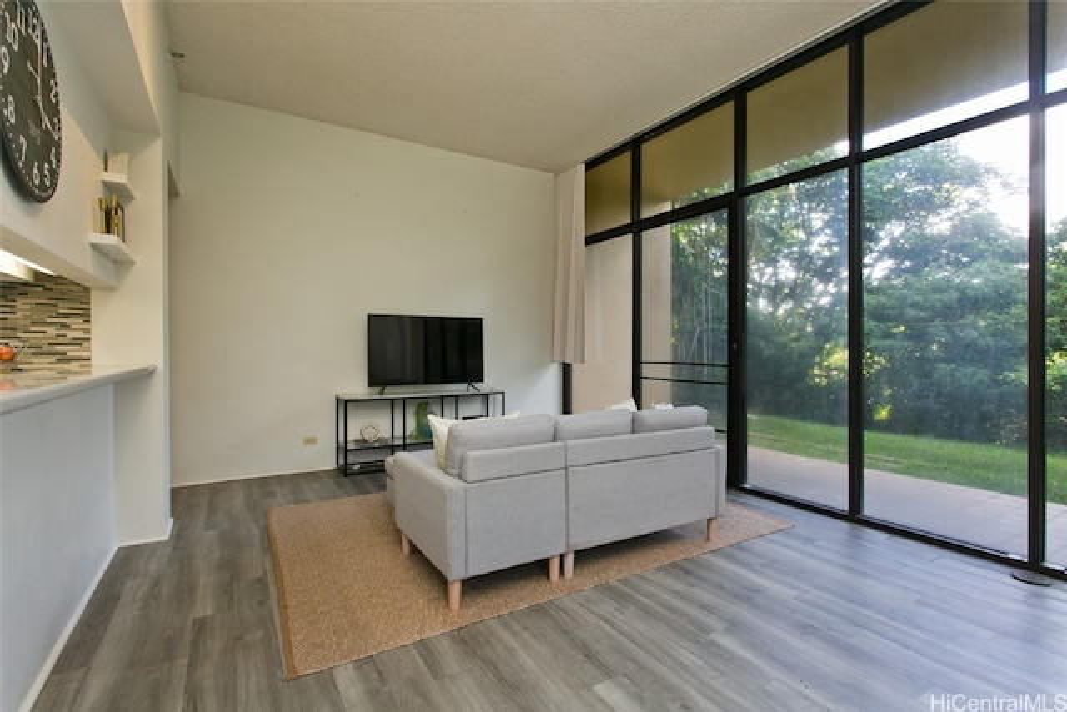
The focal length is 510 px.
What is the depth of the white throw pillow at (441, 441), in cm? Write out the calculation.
Edge pixels: (454, 419), (439, 467)
Real size ≈ 26.3 cm
Apparent size = √((454 − 439)² + (467 − 419)²) = 50 px
Depth = focal length × real size / apparent size = 510 × 26.3 / 50 = 268.3 cm
